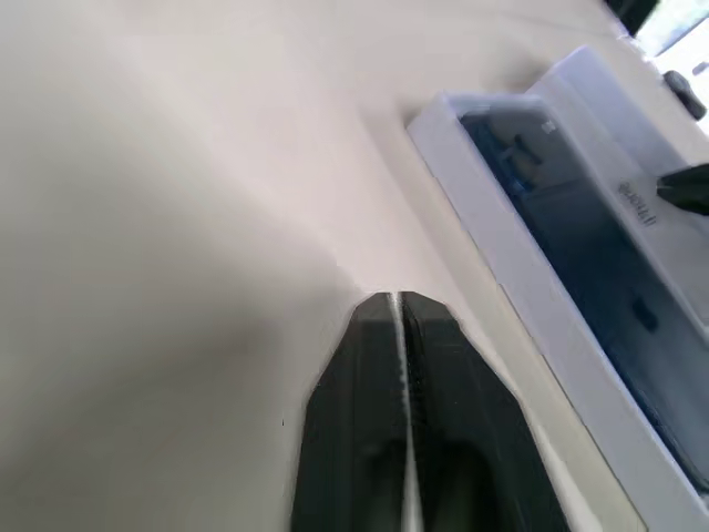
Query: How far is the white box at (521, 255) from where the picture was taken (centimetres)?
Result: About 14.1cm
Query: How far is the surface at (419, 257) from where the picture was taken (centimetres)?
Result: About 13.6cm
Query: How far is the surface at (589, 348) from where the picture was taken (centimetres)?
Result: About 13.2cm
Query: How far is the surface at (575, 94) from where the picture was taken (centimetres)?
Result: About 21.8cm
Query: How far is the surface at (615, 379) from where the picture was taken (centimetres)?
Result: About 12.8cm
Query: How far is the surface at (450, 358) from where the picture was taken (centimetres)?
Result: About 6.9cm
